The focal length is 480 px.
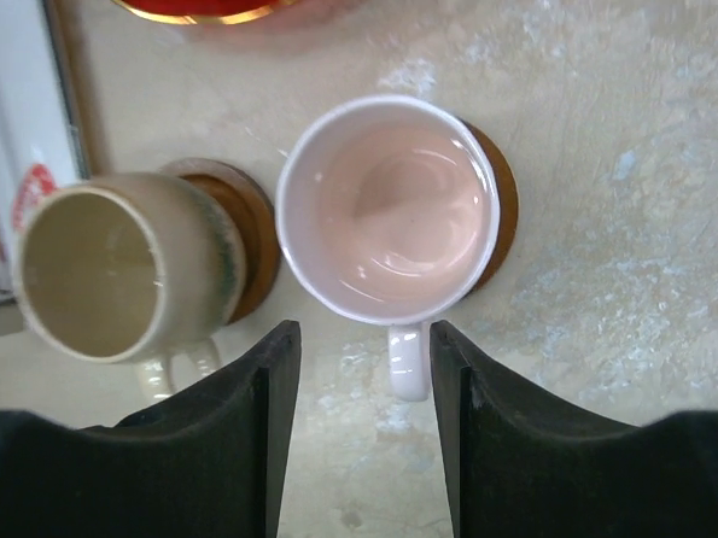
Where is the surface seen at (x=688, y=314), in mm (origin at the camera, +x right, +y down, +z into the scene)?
(175, 24, 244)

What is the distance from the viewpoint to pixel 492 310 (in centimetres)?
27.1

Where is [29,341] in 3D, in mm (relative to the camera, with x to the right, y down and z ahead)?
(-252, 56, 363)

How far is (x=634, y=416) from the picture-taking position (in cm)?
25.6

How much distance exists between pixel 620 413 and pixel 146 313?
274 mm

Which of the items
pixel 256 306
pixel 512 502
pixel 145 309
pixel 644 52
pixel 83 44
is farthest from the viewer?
pixel 83 44

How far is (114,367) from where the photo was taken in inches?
13.55

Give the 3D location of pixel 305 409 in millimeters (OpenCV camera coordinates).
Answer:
(-35, 92, 307)

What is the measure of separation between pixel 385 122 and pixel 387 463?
0.21 metres

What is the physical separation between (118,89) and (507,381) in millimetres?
330

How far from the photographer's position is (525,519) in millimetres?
63

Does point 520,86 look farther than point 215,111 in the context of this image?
No

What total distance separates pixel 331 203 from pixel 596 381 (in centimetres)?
17.8

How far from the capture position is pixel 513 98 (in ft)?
0.85

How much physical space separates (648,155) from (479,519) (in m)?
0.23

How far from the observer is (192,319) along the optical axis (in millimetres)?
233

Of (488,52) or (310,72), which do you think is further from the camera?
(310,72)

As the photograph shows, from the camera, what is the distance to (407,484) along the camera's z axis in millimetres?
294

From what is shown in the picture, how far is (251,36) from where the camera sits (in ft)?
0.96

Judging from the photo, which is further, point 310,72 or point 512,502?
point 310,72

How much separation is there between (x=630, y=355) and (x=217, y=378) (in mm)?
238

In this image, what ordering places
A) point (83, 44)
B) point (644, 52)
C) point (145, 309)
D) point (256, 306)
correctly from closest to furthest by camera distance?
point (644, 52)
point (145, 309)
point (256, 306)
point (83, 44)

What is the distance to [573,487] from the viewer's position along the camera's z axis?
0.05 meters
